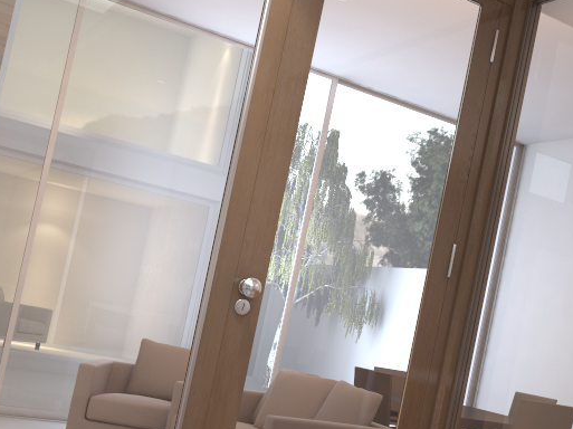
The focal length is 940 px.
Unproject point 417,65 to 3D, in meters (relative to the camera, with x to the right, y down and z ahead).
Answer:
(0.53, -0.62, 3.95)

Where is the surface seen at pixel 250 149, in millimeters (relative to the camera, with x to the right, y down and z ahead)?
(-127, -238, 3635)

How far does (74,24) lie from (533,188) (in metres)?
1.81

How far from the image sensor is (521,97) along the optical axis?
4.03m

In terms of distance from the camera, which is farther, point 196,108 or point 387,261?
point 387,261

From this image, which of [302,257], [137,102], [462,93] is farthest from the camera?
[462,93]

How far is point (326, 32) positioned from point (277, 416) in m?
1.50

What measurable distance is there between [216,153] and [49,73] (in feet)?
2.00

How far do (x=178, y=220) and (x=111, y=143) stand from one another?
0.35 metres

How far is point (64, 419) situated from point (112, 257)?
22.6 inches

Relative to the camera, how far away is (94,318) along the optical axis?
11.1 ft

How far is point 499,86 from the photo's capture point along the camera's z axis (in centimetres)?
409

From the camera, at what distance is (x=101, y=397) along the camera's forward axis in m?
3.40

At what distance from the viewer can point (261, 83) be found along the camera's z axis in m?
3.66

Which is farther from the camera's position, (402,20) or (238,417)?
(402,20)

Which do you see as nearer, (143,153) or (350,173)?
(143,153)

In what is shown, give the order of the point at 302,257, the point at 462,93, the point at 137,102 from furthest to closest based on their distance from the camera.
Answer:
the point at 462,93
the point at 302,257
the point at 137,102

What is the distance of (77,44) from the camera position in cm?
341

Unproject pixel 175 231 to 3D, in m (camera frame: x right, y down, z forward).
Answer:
(-0.38, 0.07, 3.52)

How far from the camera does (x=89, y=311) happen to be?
339 centimetres

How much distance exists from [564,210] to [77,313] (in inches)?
71.6

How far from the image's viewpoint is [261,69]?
3660 mm

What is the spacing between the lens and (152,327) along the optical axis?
3475mm
